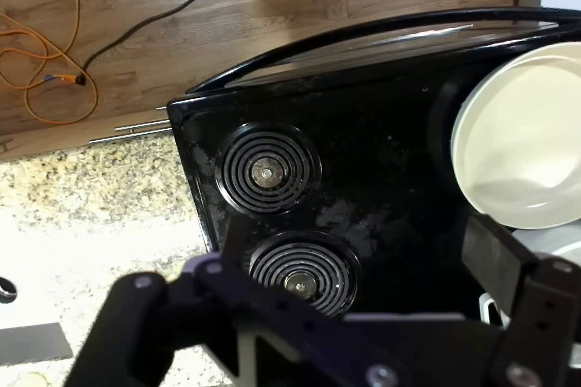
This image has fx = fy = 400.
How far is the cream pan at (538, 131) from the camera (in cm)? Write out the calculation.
Real span ≈ 27.5 cm
Edges: (541, 48), (541, 228)
Span in pixels = 228 − 48 = 180 px
Distance = focal length × real span ÷ span in pixels = 400 × 27.5 ÷ 180 = 61.1 cm
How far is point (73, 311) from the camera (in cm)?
88.5
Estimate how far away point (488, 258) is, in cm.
14.3
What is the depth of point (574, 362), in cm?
67.3
